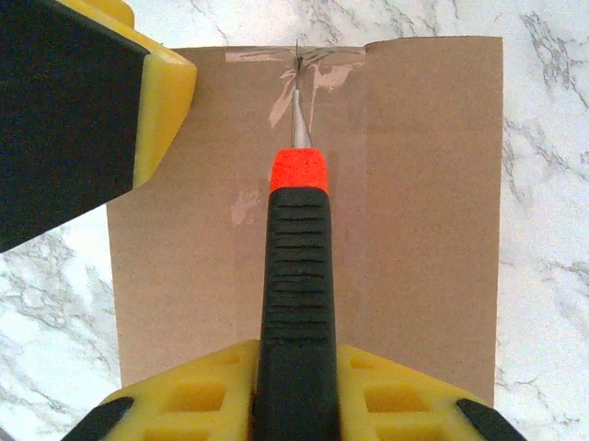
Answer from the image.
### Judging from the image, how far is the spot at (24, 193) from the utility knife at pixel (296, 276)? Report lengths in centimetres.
5.9

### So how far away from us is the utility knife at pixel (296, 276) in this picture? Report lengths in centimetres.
7.2

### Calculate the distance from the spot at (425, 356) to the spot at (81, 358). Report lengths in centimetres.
28.7

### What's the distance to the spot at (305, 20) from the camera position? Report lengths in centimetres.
27.2

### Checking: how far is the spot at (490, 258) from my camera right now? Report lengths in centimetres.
12.4

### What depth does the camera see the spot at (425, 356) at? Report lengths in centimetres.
12.9

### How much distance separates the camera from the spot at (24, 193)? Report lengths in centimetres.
7.5

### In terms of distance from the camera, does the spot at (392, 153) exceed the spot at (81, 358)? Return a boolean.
False

